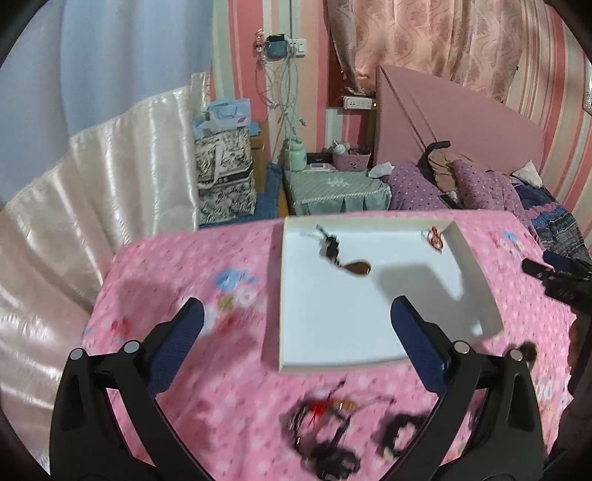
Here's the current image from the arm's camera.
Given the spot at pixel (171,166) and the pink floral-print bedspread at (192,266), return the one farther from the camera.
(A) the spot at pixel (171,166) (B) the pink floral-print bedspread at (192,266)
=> (A) the spot at pixel (171,166)
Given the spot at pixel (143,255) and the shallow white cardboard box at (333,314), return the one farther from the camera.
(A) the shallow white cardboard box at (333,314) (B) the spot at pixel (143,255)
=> (B) the spot at pixel (143,255)
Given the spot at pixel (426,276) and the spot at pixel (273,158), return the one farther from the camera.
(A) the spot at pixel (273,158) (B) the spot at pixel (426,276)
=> (A) the spot at pixel (273,158)
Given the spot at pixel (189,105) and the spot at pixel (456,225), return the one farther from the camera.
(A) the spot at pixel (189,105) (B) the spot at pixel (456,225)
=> (A) the spot at pixel (189,105)
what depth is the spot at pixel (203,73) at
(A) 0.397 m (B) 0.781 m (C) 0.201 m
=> (B) 0.781 m
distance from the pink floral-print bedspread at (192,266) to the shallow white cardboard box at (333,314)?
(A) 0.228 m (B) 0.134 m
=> (A) 0.228 m
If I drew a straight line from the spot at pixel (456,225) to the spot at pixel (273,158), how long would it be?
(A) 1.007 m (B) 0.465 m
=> (A) 1.007 m
